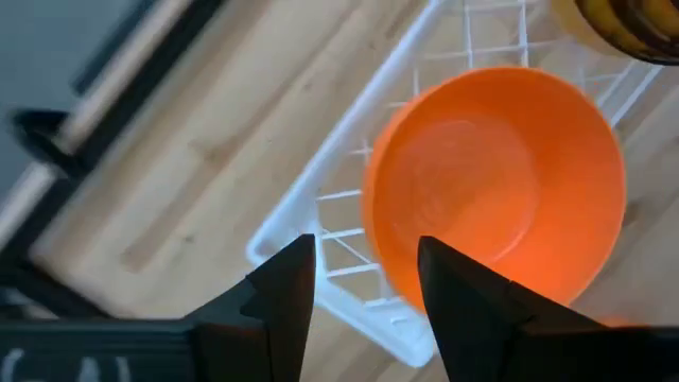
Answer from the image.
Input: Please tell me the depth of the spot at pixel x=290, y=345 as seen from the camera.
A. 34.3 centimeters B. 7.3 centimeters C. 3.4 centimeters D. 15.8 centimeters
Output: B.
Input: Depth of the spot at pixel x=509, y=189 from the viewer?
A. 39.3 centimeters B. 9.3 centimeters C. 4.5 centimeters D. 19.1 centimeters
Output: D.
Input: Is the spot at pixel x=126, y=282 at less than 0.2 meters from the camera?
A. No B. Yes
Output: A.
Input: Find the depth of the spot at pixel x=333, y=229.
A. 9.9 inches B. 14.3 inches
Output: B.
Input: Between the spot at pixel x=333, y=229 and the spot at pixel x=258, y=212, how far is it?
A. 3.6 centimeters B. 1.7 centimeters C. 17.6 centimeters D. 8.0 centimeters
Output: D.
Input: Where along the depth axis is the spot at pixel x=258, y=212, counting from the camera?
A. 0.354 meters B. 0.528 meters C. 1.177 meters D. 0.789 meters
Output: A.
